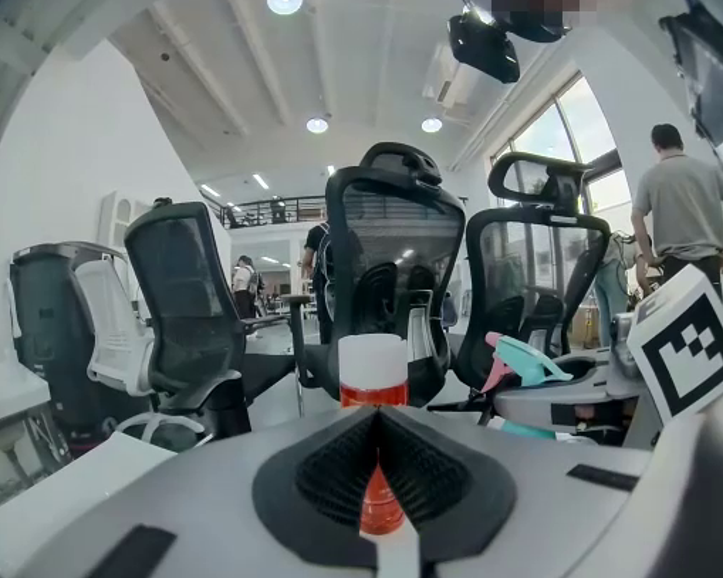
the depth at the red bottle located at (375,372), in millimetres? From where the picture was taken, the red bottle located at (375,372) is about 153 millimetres away.
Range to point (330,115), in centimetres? From where the picture was taken, point (330,115) is about 452.6 centimetres away.
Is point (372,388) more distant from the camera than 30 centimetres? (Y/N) N.
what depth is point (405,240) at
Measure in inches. Relative to the camera, point (405,240) sits at a depth of 25.0 inches.
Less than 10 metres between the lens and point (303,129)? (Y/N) Y.
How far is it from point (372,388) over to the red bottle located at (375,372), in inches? Straight-line distance, point (372,388) to the red bottle located at (375,372): 0.5 inches.
